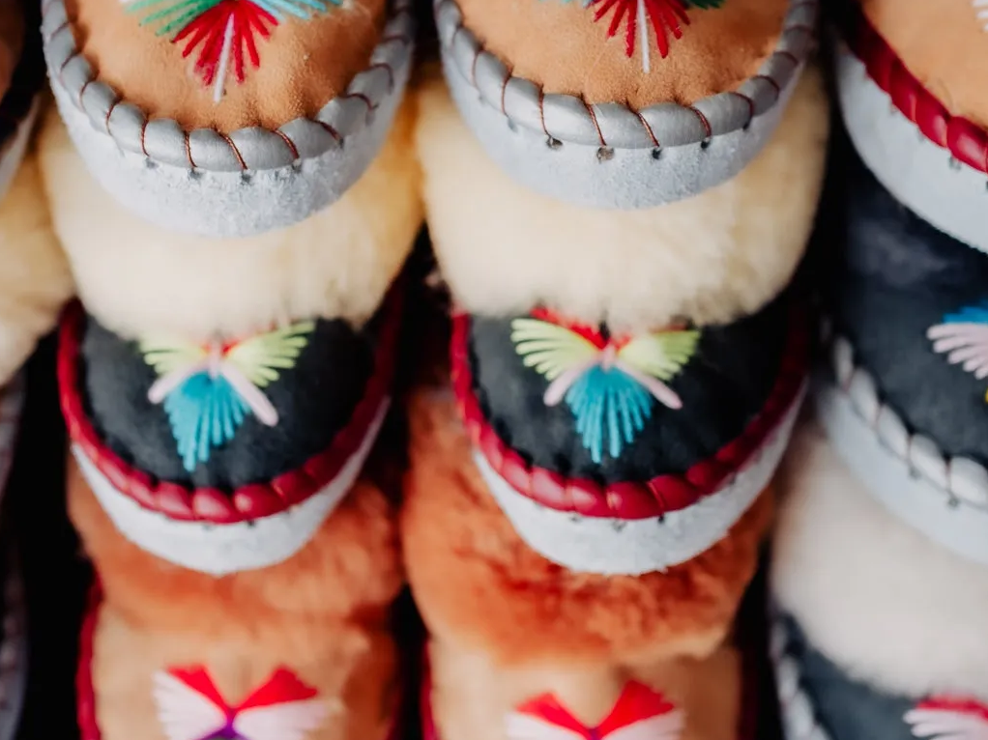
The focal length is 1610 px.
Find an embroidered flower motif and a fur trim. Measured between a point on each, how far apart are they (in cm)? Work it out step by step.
Embroidered flower motif: pixel (233, 1), depth ≈ 39.3 cm
Fur trim: pixel (620, 244), depth ≈ 43.5 cm
Offset in the image plane ≈ 11.5 cm
Depth offset = 43.5 - 39.3 = 4.2 cm
Distance = sqrt(offset in the image plane^2 + depth offset^2) = sqrt(11.5^2 + 4.2^2) = 12.2 cm
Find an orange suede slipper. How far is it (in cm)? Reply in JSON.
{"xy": [571, 683], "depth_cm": 47.7}
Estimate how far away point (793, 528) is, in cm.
50.9
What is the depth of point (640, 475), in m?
0.42
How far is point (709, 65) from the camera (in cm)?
39.0
